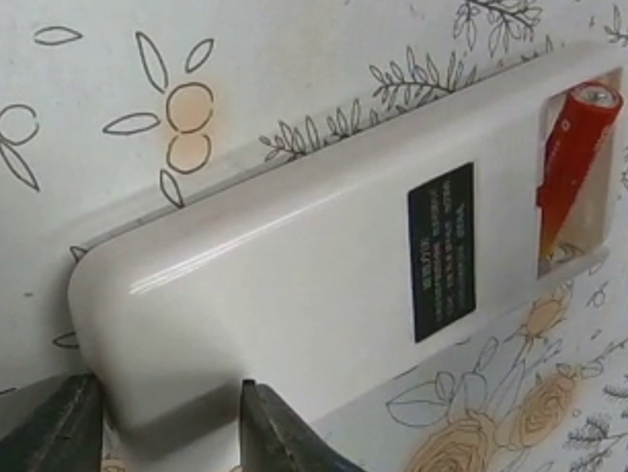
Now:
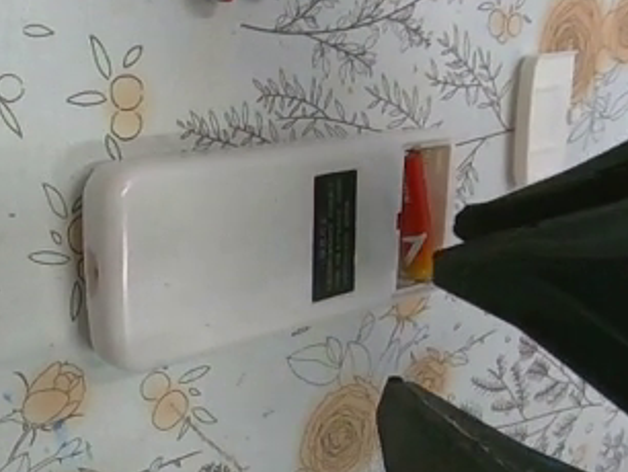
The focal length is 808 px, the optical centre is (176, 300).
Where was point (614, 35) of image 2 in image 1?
out of view
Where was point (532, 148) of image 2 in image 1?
out of view
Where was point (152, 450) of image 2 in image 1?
out of view
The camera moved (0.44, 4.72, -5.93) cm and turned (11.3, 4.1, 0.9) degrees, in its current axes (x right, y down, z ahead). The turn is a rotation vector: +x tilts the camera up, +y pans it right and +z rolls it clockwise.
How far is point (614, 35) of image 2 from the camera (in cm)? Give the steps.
Same point in image 1: out of view, so can't triangulate
Depth ~ 31.9 cm
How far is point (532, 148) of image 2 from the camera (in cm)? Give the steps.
Same point in image 1: out of view, so can't triangulate
Depth ~ 30.2 cm
